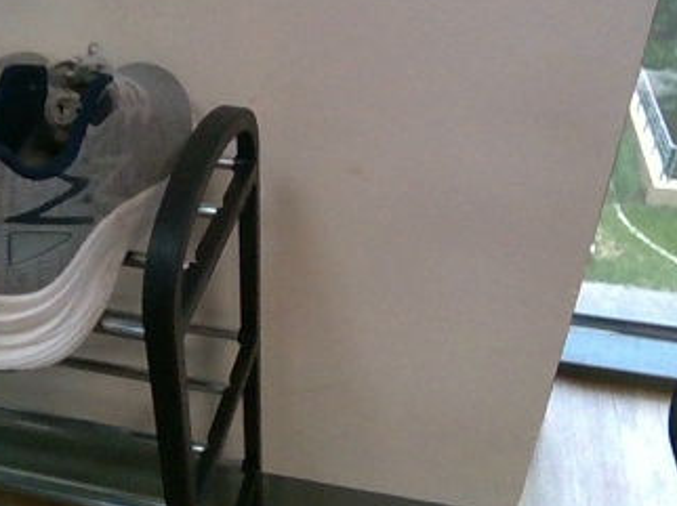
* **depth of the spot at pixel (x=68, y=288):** 419 mm.
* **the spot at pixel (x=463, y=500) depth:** 780 mm.
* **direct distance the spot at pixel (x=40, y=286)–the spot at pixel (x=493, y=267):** 336 mm.
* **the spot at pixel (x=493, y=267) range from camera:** 622 mm.
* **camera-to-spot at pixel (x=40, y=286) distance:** 407 mm.
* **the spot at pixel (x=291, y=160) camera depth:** 583 mm.
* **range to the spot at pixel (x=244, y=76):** 548 mm.
